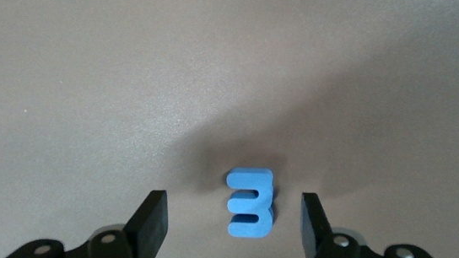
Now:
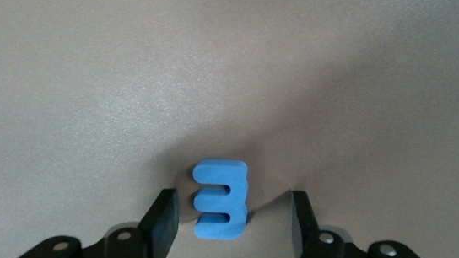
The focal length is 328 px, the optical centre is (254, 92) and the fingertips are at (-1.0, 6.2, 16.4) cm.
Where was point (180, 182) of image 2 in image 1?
[215, 187]
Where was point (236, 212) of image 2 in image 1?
[263, 213]
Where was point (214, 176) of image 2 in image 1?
[244, 182]
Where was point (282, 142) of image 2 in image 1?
[302, 151]
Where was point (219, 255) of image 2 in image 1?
[249, 251]
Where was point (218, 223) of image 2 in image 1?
[248, 222]
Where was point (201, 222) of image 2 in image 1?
[233, 222]
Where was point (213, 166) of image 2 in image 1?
[243, 173]
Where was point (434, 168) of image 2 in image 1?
[438, 174]
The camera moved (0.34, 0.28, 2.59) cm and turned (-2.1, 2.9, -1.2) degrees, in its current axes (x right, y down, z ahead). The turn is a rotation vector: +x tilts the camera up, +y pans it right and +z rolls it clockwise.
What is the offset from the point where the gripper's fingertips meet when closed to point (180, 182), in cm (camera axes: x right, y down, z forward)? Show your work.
In image 1: (215, 187)
Lens distortion: small
Corrected for the turn = (215, 187) rotated by (2.1, -2.9, 1.2) degrees = (197, 174)
Disparity in x = 197 - 180 = 17 px
Pixels from centre = 197 - 254 = -57 px
Depth = (focal length * move right - pixels from centre * move ahead) / disparity = (328 * 0.34 - (-57) * 2.59) / 17 = (111.52 - (-147.63)) / 17 = 259.15 / 17 = 15.2 cm
Right of the camera = (x - centre x) * depth / focal length = (180 - 254) * 15.2 / 328 = -3.4 cm
Down from the camera = (y - centre y) * depth / focal length = (182 - 92) * 15.2 / 328 = 4.2 cm
Offset = (right, down, depth) - fingertips = (-3.4, 4.2, 15.2) - (-1.0, 6.2, 16.4) = (-2.4, -2.0, -1.2) cm
Would the fingertips close on that exact spot? no
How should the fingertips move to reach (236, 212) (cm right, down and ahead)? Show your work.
In image 1: (263, 213)
Lens distortion: small
Corrected for the turn = (263, 213) rotated by (2.1, -2.9, 1.2) degrees = (244, 200)
Disparity in y = 200 - 212 = -12 px
Pixels from centre = 200 - 92 = 108 px
Depth = (focal length * move down - pixels from centre * move ahead) / disparity = (328 * 0.28 - 108 * 2.59) / (-12) = (91.84 - 279.72) / (-12) = -187.88 / (-12) = 15.7 cm
Right of the camera = (x - centre x) * depth / focal length = (236 - 254) * 15.7 / 328 = -0.9 cm
Down from the camera = (y - centre y) * depth / focal length = (212 - 92) * 15.7 / 328 = 5.7 cm
Offset = (right, down, depth) - fingertips = (-0.9, 5.7, 15.7) - (-1.0, 6.2, 16.4) = (0.1, -0.5, -0.7) cm
Would the fingertips close on that exact spot? yes
